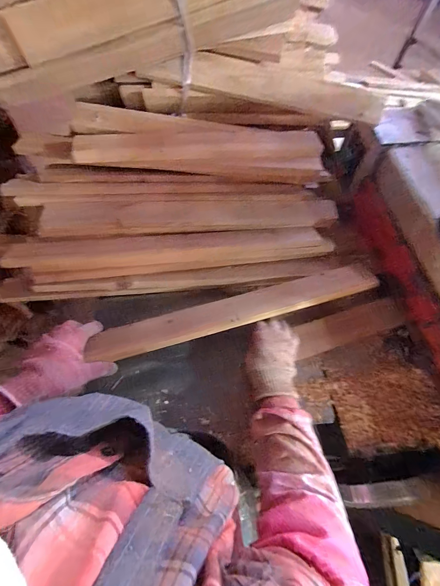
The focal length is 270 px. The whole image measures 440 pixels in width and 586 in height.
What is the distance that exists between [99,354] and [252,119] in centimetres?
58.4

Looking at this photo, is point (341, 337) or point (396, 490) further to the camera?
point (341, 337)

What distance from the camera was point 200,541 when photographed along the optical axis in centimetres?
18.5

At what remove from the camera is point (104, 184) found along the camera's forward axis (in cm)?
55.2

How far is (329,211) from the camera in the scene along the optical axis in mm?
568

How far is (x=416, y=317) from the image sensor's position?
0.52 m

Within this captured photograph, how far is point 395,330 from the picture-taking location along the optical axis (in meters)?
0.55

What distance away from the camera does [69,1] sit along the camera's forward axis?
38.5 centimetres

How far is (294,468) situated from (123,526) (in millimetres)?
233

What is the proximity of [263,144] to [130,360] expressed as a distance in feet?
1.62

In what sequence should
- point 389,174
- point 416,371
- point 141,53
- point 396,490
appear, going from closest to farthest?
point 396,490 → point 141,53 → point 416,371 → point 389,174

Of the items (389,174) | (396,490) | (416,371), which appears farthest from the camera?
(389,174)

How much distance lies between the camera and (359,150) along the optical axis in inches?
24.22

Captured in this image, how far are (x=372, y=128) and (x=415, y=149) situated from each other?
98 millimetres

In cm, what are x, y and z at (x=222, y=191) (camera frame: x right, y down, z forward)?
(0.5, -21.2, 56.7)

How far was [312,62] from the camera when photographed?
0.55 m

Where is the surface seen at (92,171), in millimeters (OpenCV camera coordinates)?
(-261, -249, 555)

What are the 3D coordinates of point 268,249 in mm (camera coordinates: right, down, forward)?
(98, -88, 546)

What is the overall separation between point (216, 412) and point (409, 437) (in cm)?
32.2

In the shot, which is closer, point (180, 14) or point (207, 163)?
point (180, 14)

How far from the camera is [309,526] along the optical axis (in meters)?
0.27

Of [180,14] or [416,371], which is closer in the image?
[180,14]

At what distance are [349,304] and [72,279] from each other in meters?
0.55
